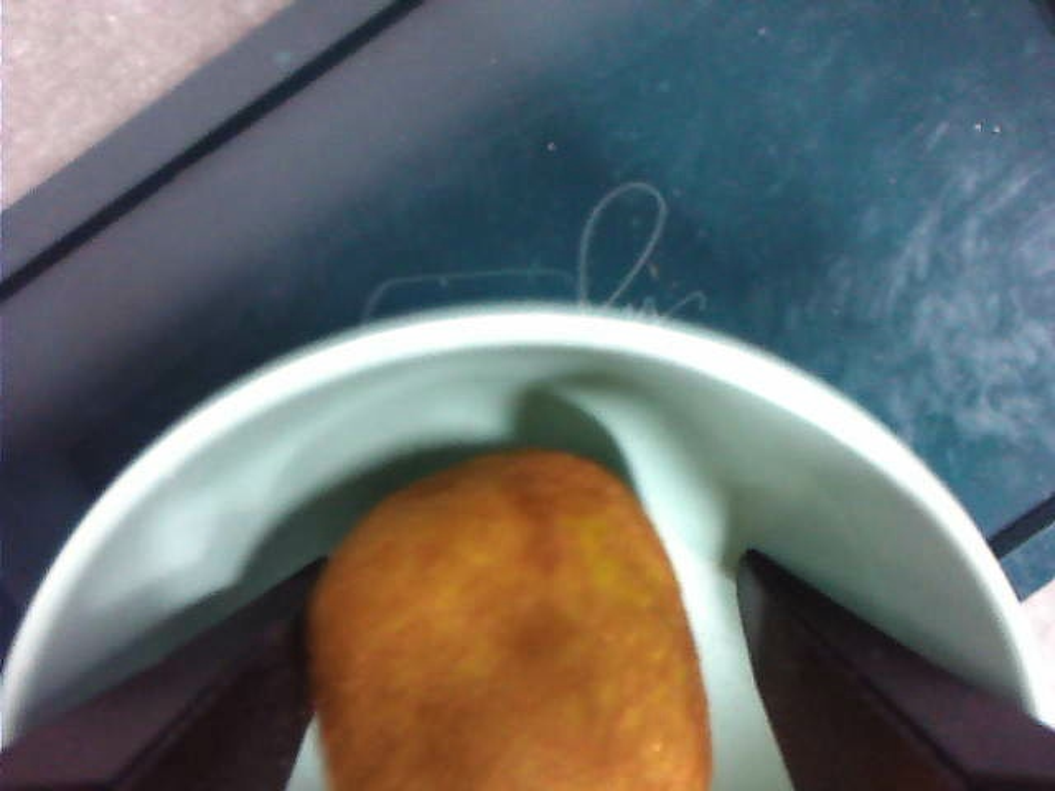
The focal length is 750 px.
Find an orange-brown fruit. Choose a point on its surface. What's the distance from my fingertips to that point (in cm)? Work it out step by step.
Where the fingertips would meet: pixel (546, 575), depth: about 12.3 cm
Orange-brown fruit: pixel (511, 628), depth: about 8.7 cm
Forward = object depth - fingertip depth = 8.7 - 12.3 = -3.6 cm
Right of the fingertips: about -0.4 cm
Down from the fingertips: about -0.3 cm
Distance = sqrt(forward^2 + right^2 + down^2) = sqrt((-3.6)^2 + (-0.4)^2 + (-0.3)^2) = 3.6 cm
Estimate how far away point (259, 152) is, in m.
0.136
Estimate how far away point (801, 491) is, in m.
0.103
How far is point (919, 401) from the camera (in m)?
0.142
